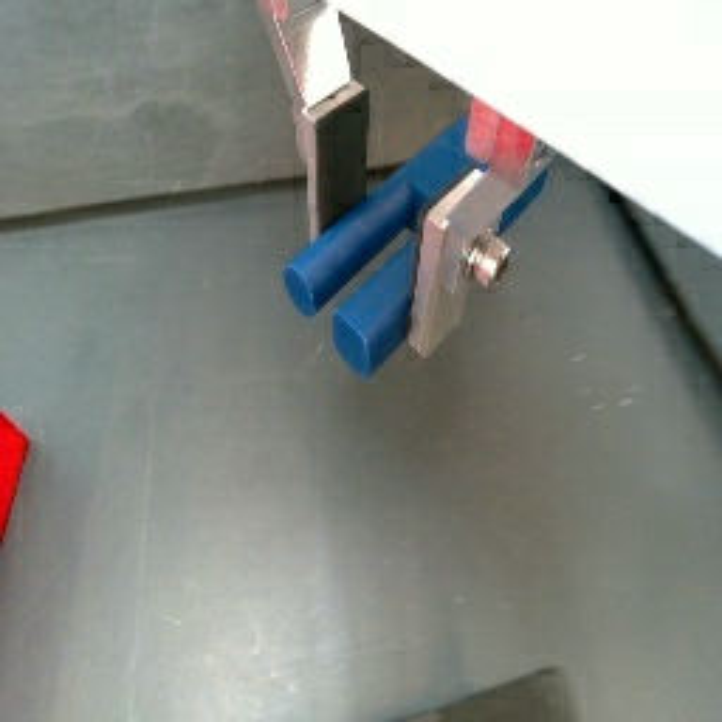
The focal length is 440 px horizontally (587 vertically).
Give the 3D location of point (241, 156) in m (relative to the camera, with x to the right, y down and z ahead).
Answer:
(-0.062, -0.087, 0.247)

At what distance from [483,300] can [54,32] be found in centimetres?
24.4

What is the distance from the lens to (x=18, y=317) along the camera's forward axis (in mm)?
220

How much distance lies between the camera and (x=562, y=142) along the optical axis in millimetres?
70

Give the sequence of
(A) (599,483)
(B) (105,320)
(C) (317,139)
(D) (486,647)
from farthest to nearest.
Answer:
1. (B) (105,320)
2. (A) (599,483)
3. (D) (486,647)
4. (C) (317,139)

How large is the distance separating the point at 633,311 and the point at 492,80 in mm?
180

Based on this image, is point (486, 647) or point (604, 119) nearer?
point (604, 119)

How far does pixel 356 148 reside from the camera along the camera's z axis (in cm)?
14.3

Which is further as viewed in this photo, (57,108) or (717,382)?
(57,108)

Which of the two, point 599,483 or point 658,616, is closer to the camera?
point 658,616

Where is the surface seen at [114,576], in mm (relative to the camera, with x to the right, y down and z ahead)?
(-89, 60, 164)

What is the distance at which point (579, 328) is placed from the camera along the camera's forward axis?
0.211 m

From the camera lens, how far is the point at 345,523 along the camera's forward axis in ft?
0.564

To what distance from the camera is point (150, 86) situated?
23.6 cm

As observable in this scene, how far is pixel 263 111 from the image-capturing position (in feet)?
0.798

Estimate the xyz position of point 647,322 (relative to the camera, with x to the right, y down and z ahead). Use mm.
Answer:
(143, -15, 212)

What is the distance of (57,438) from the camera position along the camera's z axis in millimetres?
190

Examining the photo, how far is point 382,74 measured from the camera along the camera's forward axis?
24.5 cm

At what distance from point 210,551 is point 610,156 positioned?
0.518ft

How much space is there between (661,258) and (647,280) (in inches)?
0.42

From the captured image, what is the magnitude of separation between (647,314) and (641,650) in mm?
121

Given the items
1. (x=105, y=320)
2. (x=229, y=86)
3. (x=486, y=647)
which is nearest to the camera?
(x=486, y=647)

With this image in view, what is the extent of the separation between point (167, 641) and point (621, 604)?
0.162m
